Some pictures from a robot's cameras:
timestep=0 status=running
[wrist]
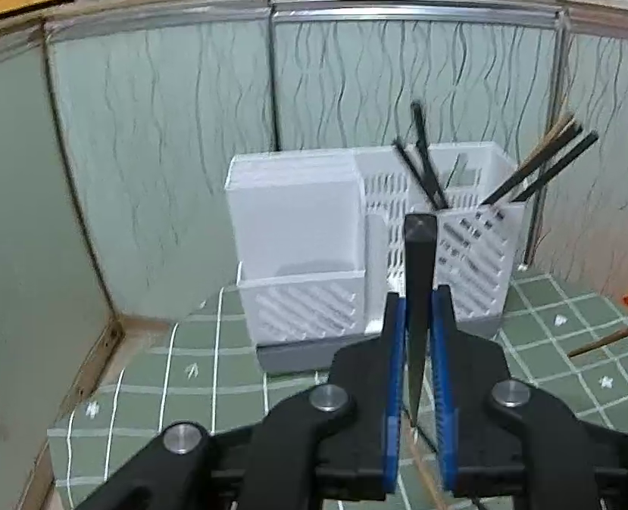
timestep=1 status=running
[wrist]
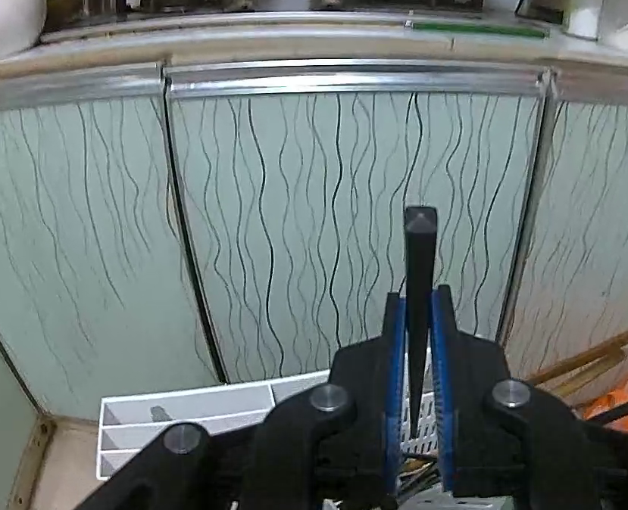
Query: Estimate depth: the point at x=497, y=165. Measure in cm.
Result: 53.1
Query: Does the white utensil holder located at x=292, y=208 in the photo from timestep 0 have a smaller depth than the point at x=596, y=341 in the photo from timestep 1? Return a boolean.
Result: True
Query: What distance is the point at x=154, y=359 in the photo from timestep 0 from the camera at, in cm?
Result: 44.8
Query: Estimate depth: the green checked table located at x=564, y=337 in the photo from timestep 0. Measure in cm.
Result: 43.0
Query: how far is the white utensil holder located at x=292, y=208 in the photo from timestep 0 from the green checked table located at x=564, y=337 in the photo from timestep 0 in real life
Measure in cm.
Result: 30.9
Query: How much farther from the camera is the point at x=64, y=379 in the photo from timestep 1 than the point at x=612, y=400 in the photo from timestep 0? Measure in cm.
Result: 42.4
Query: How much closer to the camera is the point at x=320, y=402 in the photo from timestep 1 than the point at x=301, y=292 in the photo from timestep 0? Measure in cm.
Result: 29.9
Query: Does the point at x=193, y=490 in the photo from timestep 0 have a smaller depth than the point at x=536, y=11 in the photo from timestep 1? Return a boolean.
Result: True
